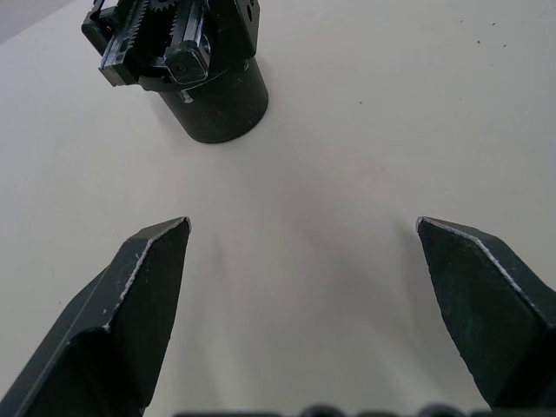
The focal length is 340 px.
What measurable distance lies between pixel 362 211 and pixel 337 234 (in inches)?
0.50

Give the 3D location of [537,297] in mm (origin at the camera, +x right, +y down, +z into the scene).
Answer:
(46, 17, 61)

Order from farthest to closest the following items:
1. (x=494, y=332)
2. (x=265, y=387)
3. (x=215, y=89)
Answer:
(x=215, y=89), (x=265, y=387), (x=494, y=332)

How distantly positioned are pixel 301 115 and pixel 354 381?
0.112 metres

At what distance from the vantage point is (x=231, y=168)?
15.6 cm

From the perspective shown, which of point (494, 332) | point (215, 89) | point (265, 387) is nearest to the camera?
point (494, 332)

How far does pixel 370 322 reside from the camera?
0.104 meters

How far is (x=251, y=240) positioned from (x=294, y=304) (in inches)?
1.18

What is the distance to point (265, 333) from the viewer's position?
11.0cm

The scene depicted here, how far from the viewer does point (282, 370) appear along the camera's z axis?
10.3cm

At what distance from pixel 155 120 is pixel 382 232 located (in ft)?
0.444

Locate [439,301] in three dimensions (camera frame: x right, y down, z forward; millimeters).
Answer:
(43, 26, 90)

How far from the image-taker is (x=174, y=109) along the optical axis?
0.157 meters

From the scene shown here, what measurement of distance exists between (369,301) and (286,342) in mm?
29

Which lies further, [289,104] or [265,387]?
[289,104]

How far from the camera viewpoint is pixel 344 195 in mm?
130

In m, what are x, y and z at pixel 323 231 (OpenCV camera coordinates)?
(0.017, 0.011, 0.125)

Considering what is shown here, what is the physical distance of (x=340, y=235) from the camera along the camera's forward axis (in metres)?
0.122

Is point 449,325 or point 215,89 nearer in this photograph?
point 449,325

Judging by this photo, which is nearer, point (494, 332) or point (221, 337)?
point (494, 332)

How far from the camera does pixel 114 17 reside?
4.63 inches

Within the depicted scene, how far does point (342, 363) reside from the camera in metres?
0.101

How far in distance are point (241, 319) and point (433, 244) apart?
0.064 metres
